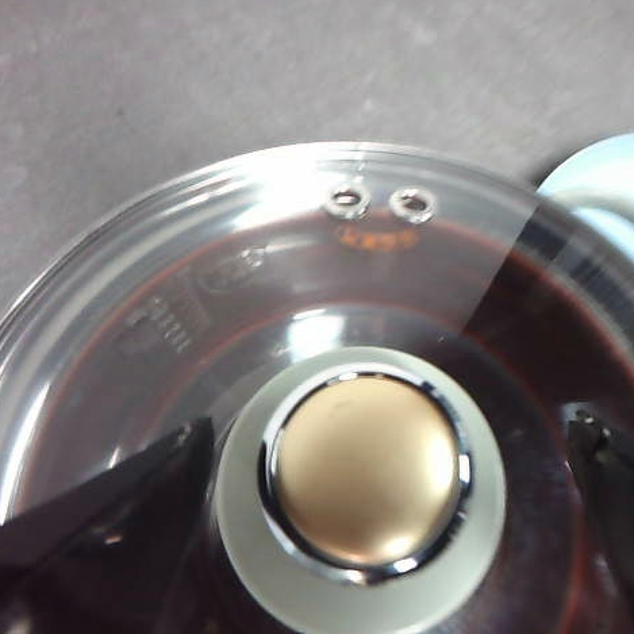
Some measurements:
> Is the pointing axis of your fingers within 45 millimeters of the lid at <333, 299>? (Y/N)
Y
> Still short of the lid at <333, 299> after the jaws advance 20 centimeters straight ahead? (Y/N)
N
